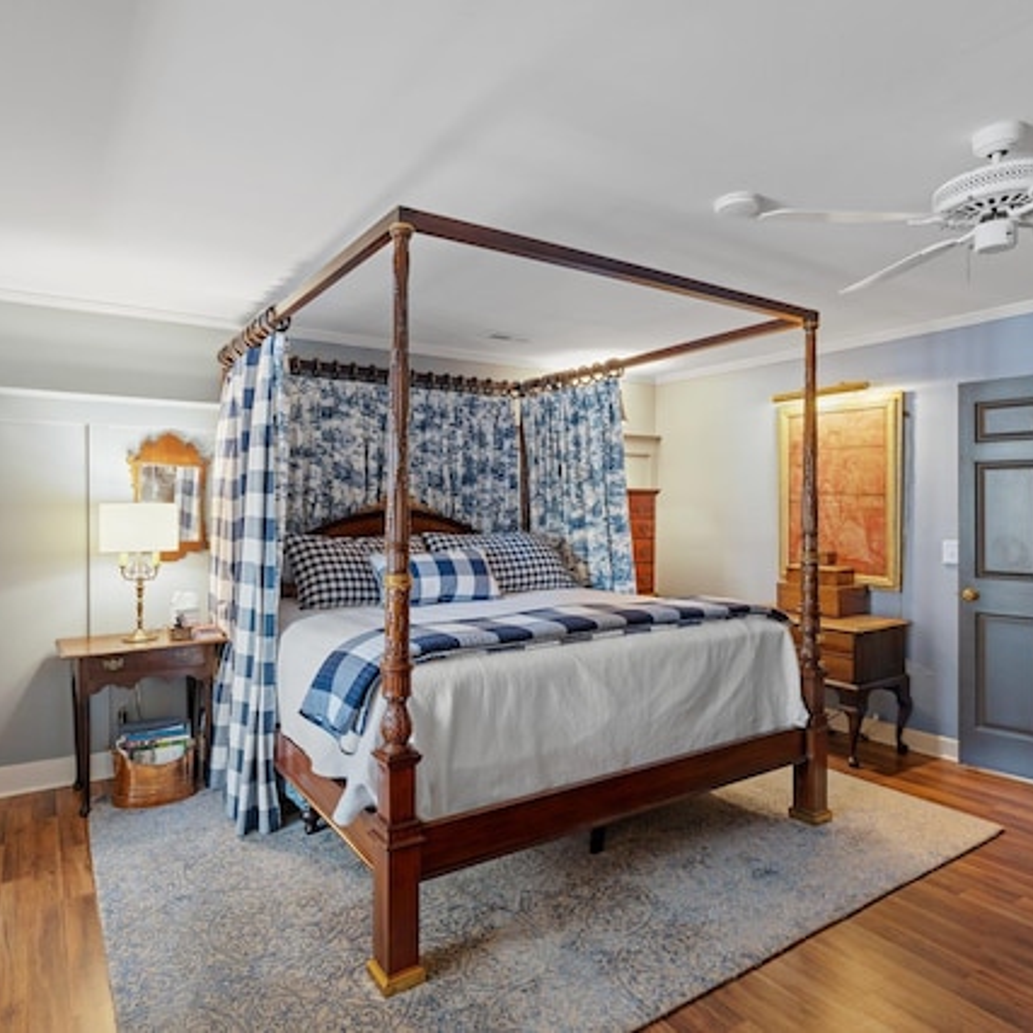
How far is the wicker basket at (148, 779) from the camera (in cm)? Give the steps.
Edges: (112, 781), (194, 781)
Physical size ≈ 37.8 cm
Apparent size = 194 - 112 = 82 px
Focal length ≈ 750 px
Depth = focal length * physical size / apparent size = 750 * 37.8 / 82 = 345.7 cm
